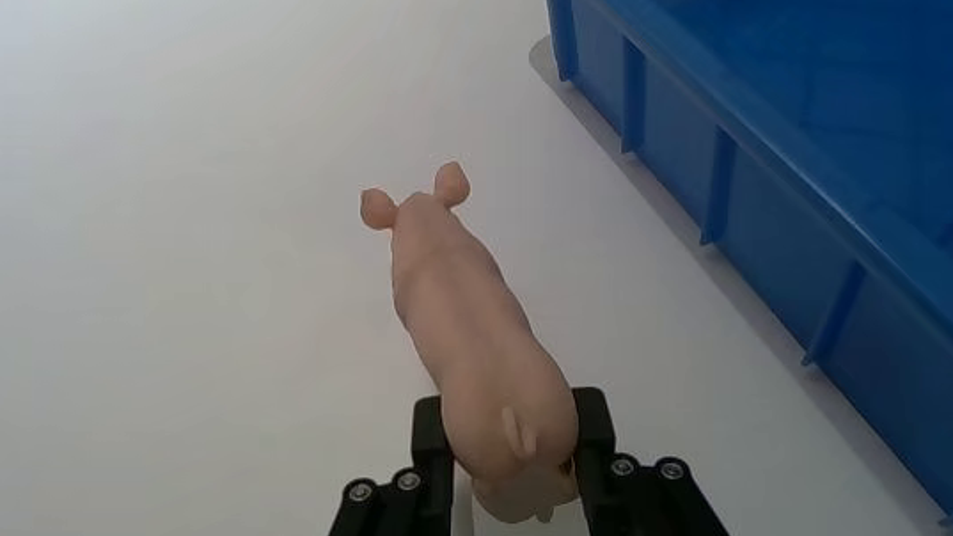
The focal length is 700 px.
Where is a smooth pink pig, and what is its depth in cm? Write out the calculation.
Position in the image: (464, 329)
Edge pixels: (426, 367), (529, 325)
Apparent span = sqrt((529 - 426)**2 + (367 - 325)**2) = 111 px
Physical span ~ 2.3 cm
Distance = focal length * physical span / apparent span = 700 * 2.3 / 111 = 14.5 cm
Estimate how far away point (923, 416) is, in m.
0.152
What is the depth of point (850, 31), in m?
0.265
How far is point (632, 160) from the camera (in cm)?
24.5
